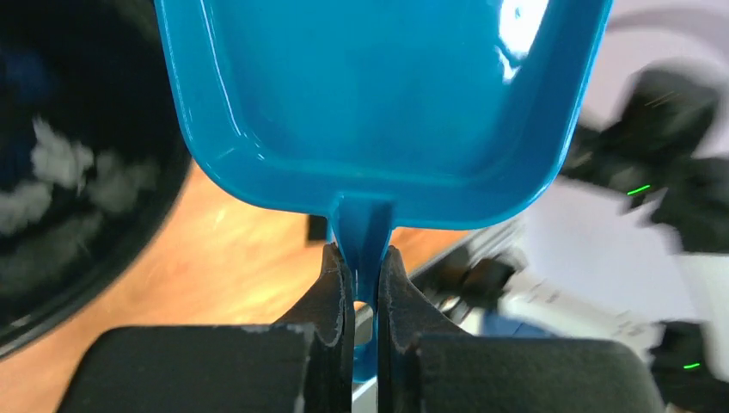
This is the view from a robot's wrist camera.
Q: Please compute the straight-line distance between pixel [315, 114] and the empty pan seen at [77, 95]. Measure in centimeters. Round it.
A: Approximately 32 cm.
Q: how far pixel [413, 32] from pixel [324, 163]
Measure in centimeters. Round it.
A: Approximately 5 cm.
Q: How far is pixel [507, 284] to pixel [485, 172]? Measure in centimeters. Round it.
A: Approximately 50 cm.
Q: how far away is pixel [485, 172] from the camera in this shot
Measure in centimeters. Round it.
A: Approximately 12 cm.
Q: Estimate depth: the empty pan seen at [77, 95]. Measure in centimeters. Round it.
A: Approximately 32 cm.
